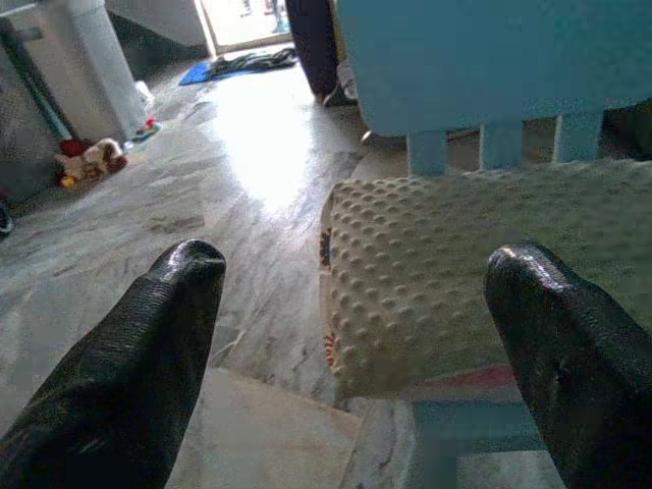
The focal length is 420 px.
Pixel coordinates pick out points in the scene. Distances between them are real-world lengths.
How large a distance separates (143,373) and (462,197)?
0.43m

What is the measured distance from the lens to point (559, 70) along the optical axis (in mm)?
459

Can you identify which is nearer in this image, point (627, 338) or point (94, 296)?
point (627, 338)

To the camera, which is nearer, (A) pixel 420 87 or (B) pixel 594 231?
(B) pixel 594 231

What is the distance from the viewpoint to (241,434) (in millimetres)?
735

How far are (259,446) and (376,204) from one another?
0.49m

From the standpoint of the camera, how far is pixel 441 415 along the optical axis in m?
0.40

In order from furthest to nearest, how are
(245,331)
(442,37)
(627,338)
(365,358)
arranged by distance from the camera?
1. (245,331)
2. (442,37)
3. (365,358)
4. (627,338)

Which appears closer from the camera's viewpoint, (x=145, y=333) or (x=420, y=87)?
(x=145, y=333)

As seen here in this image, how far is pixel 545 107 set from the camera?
0.48m

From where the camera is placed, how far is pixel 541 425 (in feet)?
0.26

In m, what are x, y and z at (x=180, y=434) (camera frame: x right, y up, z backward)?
(-0.028, -0.035, -0.077)

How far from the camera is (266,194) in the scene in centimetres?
129.8

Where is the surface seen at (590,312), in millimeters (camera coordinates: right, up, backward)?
(42, -11, -68)

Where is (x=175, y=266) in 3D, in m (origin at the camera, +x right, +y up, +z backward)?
(-0.032, -0.004, -0.085)

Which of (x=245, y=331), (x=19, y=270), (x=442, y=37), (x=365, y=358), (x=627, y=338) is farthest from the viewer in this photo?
(x=19, y=270)

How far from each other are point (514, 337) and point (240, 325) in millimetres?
873

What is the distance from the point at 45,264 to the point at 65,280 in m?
0.14

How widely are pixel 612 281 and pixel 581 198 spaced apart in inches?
4.36

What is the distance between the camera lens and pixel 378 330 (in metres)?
0.35

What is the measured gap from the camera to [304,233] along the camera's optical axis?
111.7cm

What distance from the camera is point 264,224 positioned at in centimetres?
117.6

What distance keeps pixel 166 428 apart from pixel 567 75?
0.53m
